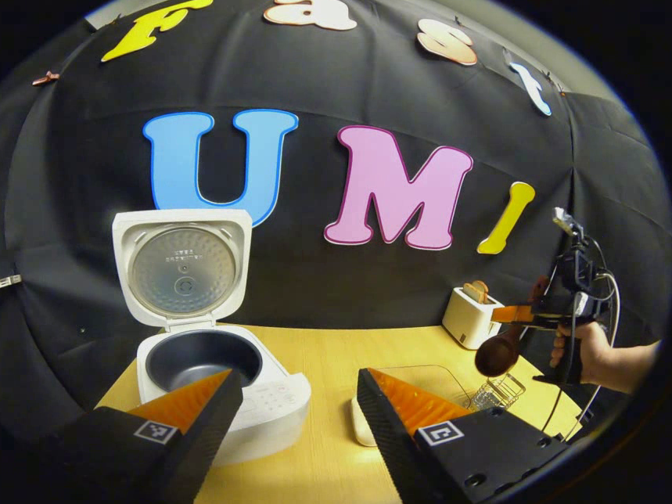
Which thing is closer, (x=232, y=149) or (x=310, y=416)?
(x=310, y=416)

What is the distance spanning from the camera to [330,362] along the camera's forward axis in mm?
588

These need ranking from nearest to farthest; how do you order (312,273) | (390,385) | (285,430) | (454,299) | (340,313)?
(390,385) → (285,430) → (312,273) → (340,313) → (454,299)

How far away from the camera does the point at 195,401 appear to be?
0.282 ft

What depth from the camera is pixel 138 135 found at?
36.3cm

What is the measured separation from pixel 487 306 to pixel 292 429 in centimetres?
69.0

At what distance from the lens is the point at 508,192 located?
23.70 inches

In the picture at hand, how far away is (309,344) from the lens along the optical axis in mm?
655

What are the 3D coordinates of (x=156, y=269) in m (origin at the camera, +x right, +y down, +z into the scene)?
(-0.295, 0.030, 0.339)

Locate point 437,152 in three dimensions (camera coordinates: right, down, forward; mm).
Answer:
(247, -266, 518)

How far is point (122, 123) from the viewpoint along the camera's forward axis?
1.098ft

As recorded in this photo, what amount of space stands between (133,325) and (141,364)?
0.431 metres

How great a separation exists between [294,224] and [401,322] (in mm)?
512

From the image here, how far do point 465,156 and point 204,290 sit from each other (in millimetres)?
689

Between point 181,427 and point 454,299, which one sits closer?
point 181,427

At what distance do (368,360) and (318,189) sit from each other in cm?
50.5

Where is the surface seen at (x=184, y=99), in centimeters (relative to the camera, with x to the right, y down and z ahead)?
(-30.1, -37.6, 36.4)

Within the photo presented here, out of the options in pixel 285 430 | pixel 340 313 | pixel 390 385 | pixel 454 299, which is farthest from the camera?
pixel 454 299

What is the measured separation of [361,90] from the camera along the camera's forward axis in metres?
0.438

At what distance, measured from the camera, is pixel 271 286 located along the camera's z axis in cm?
61.4

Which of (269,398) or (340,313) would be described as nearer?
(269,398)

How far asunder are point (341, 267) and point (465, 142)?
1.620ft

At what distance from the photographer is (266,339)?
64.9cm
